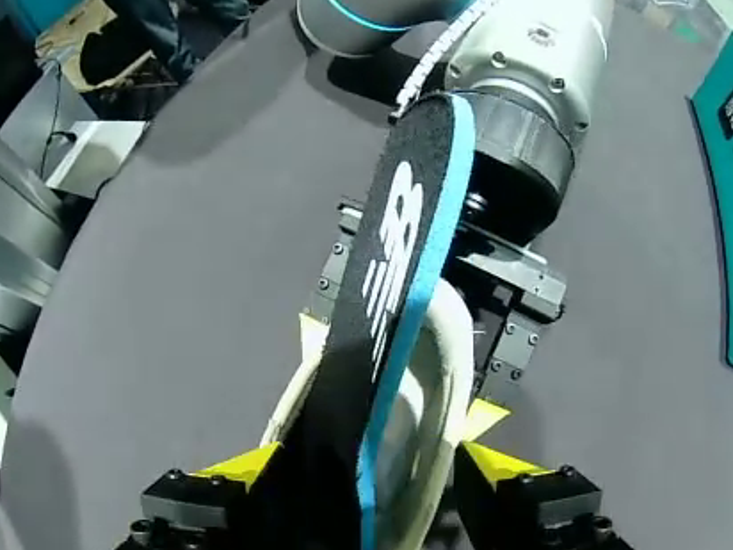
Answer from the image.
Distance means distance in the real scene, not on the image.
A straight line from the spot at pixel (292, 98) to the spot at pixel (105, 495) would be 39.5 cm long.
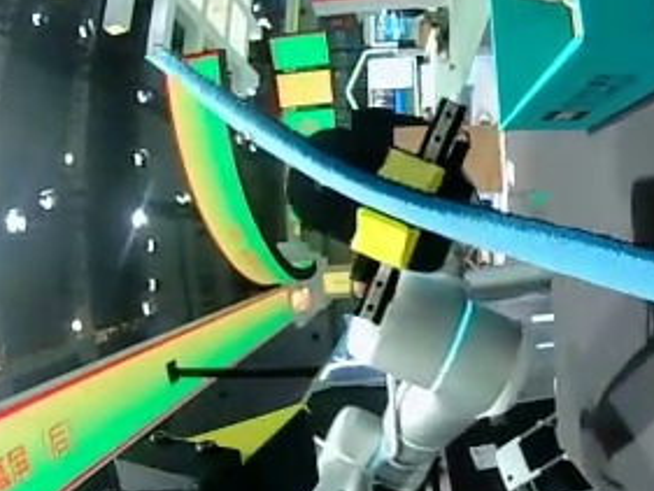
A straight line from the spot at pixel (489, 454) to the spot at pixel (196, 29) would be 795.0 cm long.
